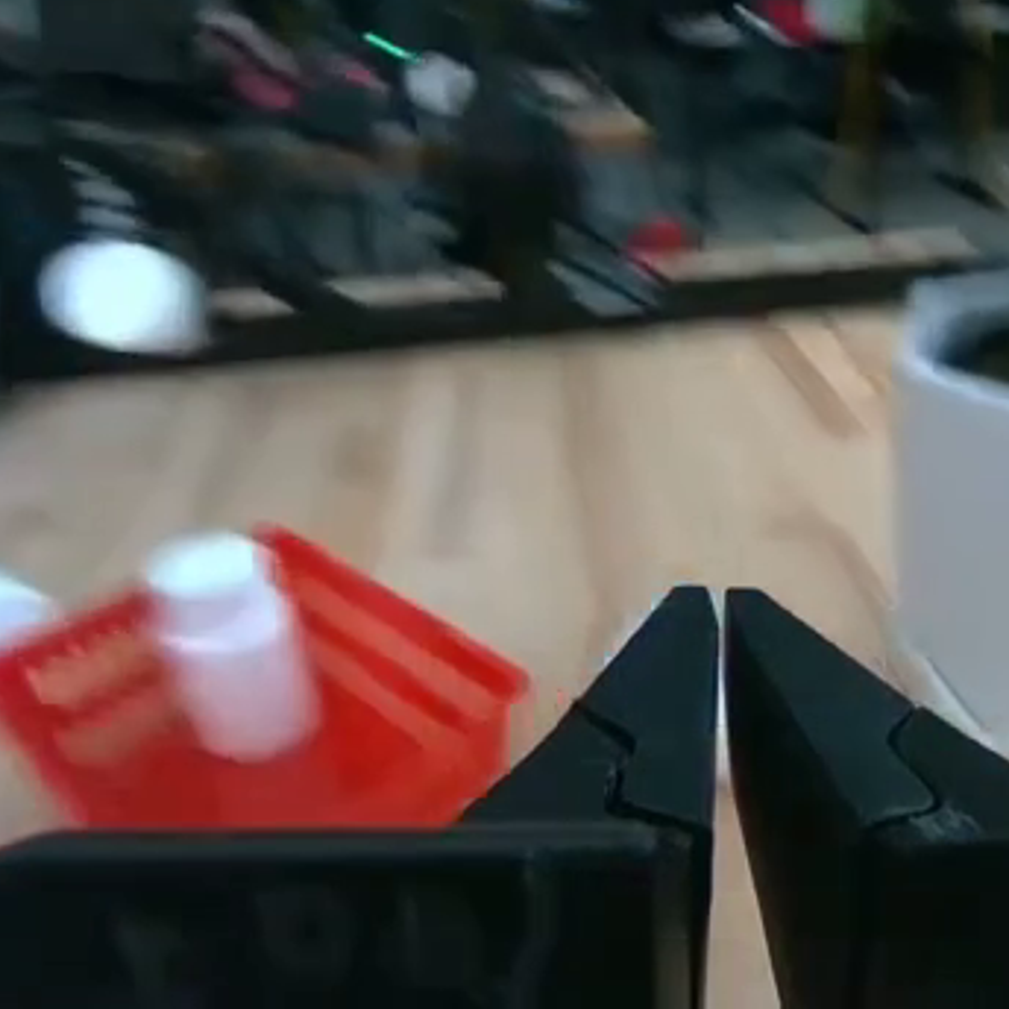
Input: Which direction, left or right, would you tug the bottle at (x=224, y=626) to get it farther from the middle of the image?
(1) right
(2) left
Output: (2)
Input: If someone blew on the red basket at (x=112, y=720) from the side facing the middle of the photo, which way would it drift in the image, left or right?
(1) left
(2) right
Output: (1)
